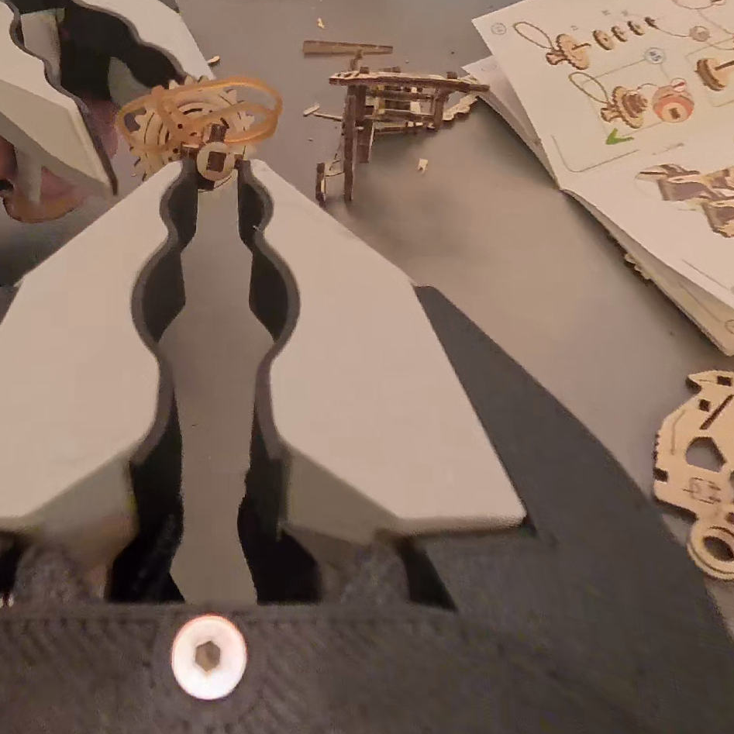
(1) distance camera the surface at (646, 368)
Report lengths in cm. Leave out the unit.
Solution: 24.1
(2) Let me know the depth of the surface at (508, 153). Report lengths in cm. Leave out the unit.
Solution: 29.4
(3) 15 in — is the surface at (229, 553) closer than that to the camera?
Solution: Yes
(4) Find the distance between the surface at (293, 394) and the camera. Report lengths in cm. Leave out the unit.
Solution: 8.0
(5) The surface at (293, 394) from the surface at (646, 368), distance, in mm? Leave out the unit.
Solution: 189
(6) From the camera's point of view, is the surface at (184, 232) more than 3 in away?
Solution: Yes
